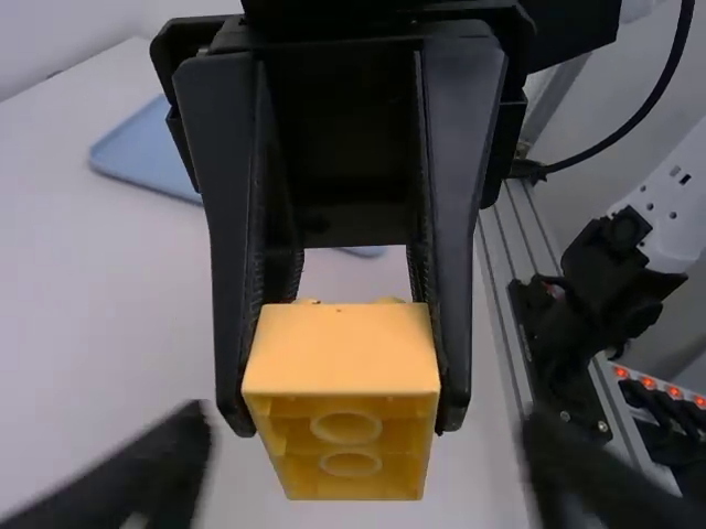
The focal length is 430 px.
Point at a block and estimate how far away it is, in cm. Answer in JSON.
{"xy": [348, 351], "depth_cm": 7.1}
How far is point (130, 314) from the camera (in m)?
0.382
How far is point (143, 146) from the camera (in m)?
0.561
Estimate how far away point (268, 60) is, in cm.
10.1
